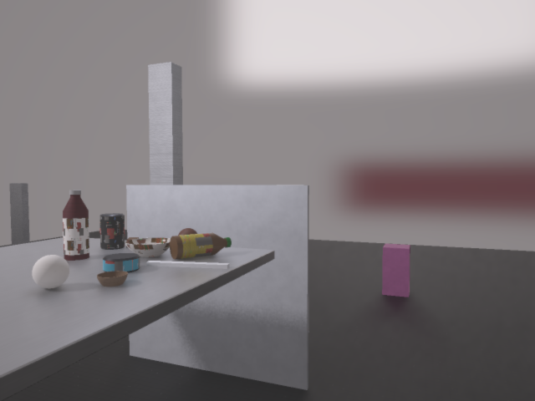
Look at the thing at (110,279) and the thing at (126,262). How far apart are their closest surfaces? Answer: about 2.5 in
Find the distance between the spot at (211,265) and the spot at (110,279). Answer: about 10.0 in
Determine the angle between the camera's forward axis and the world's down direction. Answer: about 87°
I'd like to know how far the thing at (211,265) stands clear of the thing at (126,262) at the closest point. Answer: about 0.9 in
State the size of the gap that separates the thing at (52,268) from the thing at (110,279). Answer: about 2.1 in
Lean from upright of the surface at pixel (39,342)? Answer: about 90°
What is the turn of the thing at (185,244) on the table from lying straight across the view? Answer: about 33°
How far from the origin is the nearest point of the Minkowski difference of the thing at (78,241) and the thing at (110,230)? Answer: about 4.1 in
